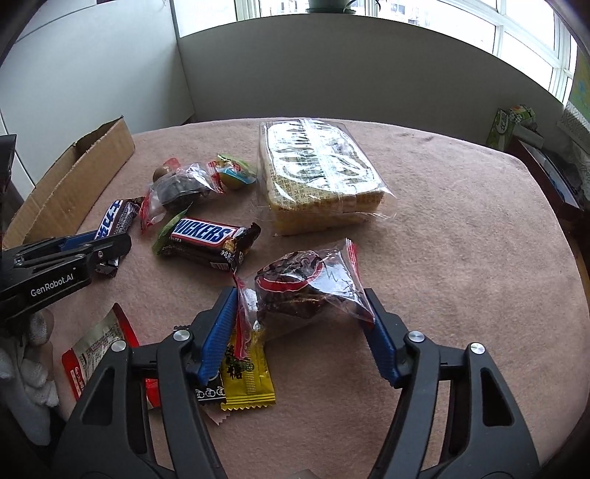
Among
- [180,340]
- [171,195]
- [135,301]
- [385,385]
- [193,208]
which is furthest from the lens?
[193,208]

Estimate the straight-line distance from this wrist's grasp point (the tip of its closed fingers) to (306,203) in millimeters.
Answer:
55

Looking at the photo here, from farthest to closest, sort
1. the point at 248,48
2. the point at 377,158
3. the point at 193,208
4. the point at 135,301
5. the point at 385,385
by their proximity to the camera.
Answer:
1. the point at 248,48
2. the point at 377,158
3. the point at 193,208
4. the point at 135,301
5. the point at 385,385

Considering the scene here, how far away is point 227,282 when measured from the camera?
0.448 ft

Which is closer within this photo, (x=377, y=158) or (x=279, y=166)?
(x=279, y=166)

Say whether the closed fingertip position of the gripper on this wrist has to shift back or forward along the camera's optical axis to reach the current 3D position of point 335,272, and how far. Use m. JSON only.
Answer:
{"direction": "back", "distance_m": 0.024}

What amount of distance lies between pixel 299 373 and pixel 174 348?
0.213ft

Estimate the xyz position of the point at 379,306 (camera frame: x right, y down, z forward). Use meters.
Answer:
(0.038, 0.034, 0.095)

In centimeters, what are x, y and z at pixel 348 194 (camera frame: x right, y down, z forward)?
(3.2, -2.4, 13.9)

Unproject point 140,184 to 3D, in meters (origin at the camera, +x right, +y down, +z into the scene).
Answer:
(-0.185, -0.058, 0.220)

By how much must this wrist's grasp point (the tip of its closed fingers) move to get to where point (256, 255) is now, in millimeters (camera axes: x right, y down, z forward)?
(-28, -22, 22)

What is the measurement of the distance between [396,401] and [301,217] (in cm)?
12.4

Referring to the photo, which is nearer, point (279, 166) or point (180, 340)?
point (180, 340)

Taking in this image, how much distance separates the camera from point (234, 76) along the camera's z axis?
0.593 meters

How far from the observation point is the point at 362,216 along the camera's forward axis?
0.154m

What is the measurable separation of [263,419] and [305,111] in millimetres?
765

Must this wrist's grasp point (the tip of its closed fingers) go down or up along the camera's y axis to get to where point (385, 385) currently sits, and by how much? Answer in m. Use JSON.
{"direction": "down", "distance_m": 0.042}

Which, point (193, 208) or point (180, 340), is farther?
point (193, 208)

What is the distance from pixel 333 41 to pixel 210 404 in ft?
2.482

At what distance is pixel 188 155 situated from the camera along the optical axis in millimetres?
243

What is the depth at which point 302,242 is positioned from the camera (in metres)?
0.156

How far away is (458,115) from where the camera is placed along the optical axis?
542 mm

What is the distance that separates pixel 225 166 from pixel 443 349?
7.70 inches

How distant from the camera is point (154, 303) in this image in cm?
12.7

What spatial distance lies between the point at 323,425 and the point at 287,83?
76.7 centimetres

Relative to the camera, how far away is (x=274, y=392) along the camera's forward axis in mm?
94

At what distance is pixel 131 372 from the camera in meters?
0.053
